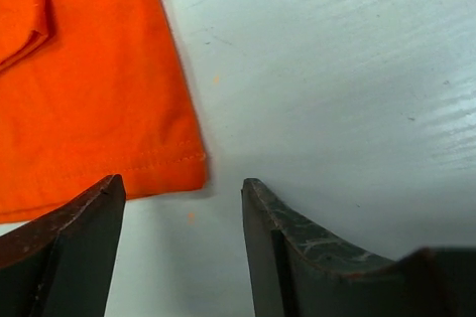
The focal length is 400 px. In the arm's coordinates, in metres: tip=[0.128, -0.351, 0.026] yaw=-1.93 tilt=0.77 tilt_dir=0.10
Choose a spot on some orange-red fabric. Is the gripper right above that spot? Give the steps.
Orange-red fabric: pixel (31, 118)
Where the gripper would land: (191, 180)
Error right in the image ~ -0.088 m
Error up in the image ~ 0.019 m
Image right, in the arm's axes = (cos(yaw), sin(yaw)) = (cos(-1.93), sin(-1.93)) = (-0.352, -0.936)
Image up, in the arm's axes = (-sin(yaw), cos(yaw)) = (0.936, -0.352)
Move = error right * image right + error up * image up = -0.088 * (-0.352, -0.936) + 0.019 * (0.936, -0.352) = (0.049, 0.076) m
Goal = tip + move = (0.128, -0.351) + (0.049, 0.076) = (0.177, -0.275) m
Length of the move = sqrt(0.049**2 + 0.076**2) = 0.090 m
Lined up (within 0.02 m)? 0.090 >= 0.02, so no
